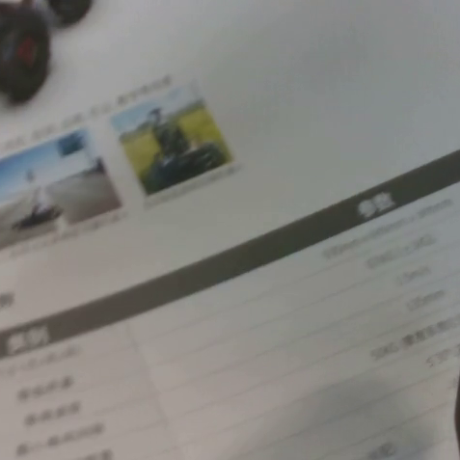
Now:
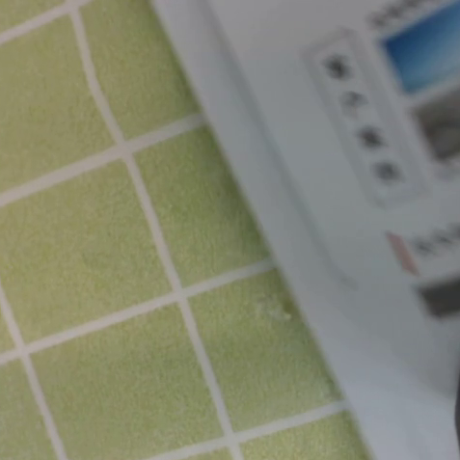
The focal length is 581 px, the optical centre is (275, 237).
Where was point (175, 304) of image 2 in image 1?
out of view
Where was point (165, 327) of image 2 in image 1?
out of view
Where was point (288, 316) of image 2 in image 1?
out of view
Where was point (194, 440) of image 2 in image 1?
out of view
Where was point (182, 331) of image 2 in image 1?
out of view
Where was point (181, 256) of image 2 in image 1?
out of view
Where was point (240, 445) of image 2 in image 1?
out of view
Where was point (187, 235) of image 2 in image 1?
out of view
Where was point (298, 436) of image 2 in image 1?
out of view
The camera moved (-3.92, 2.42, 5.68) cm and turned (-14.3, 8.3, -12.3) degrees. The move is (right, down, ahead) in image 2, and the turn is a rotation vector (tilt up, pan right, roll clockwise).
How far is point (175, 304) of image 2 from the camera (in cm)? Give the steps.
In image 1: out of view, so can't triangulate
Depth by eye ≈ 15.8 cm
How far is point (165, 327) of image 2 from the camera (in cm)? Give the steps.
In image 1: out of view, so can't triangulate
Depth by eye ≈ 15.9 cm
